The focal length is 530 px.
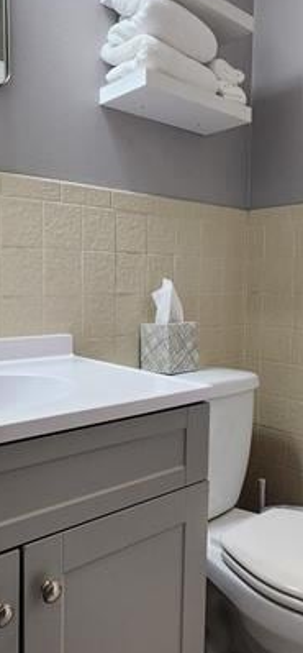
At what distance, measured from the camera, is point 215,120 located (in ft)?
4.65

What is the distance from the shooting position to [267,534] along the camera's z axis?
1.15 metres

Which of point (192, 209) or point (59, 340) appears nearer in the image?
point (59, 340)

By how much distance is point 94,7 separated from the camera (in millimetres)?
1245

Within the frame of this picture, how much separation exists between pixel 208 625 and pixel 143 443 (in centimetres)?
95

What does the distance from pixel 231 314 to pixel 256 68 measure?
787 mm

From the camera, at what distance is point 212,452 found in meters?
1.26

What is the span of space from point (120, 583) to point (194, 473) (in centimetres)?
21

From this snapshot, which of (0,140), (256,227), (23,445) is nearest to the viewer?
(23,445)

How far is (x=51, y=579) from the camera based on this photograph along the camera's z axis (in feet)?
2.27

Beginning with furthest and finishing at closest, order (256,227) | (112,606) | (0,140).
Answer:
1. (256,227)
2. (0,140)
3. (112,606)

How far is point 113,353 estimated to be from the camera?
1332 mm

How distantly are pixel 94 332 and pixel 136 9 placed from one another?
0.74 metres

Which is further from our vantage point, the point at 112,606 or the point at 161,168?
the point at 161,168

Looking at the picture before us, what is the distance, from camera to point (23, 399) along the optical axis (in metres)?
0.99

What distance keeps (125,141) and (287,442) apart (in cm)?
99

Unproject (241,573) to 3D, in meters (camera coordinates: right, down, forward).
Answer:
(0.17, 0.48, 1.05)

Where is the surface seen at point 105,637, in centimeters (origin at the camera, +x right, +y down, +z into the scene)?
(-7, 46, 78)

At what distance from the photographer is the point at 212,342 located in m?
1.64

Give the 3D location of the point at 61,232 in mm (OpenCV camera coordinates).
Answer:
(-207, -216, 1195)

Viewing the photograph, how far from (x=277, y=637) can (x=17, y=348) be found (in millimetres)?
768

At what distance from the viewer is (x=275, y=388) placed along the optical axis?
167 cm
